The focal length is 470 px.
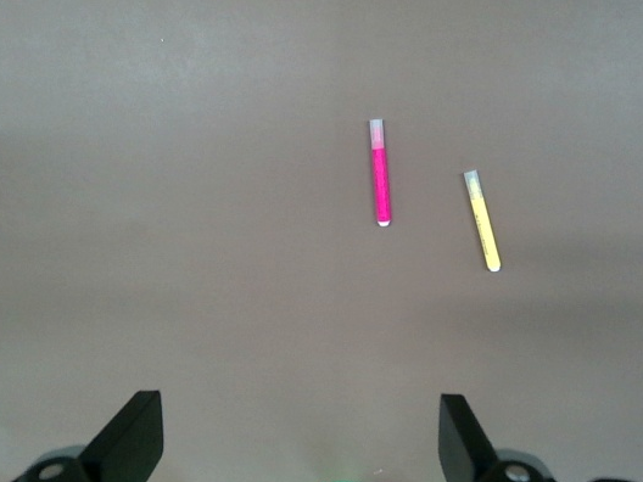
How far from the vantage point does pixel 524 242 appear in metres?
0.585

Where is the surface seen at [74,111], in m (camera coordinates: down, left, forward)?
(-0.169, 0.320, 0.617)

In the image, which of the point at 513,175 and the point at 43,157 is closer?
the point at 513,175

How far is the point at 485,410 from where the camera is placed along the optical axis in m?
0.644

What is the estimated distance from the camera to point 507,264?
59.4cm

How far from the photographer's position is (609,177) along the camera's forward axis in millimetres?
554

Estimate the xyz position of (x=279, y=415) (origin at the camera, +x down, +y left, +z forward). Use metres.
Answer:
(0.252, 0.060, 0.683)

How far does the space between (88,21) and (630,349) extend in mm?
810

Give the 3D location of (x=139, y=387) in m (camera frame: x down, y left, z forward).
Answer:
(0.216, 0.268, 0.704)

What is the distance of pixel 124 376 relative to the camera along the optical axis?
27.65 inches

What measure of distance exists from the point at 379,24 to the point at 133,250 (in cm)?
43.4

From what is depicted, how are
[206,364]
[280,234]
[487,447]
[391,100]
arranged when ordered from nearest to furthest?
[487,447] → [391,100] → [280,234] → [206,364]

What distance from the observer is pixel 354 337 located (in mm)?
641

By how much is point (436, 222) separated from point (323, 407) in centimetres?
30.7

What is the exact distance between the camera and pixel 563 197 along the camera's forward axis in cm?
56.6

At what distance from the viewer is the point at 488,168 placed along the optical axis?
57.0 centimetres

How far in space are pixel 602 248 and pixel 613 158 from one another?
0.112 m

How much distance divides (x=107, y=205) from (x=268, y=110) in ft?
0.841

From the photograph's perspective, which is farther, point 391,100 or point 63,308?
point 63,308

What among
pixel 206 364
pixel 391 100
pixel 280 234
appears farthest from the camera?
pixel 206 364

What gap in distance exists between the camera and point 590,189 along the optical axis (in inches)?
22.05

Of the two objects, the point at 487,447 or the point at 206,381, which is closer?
the point at 487,447

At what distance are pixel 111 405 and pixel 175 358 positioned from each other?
5.39 inches
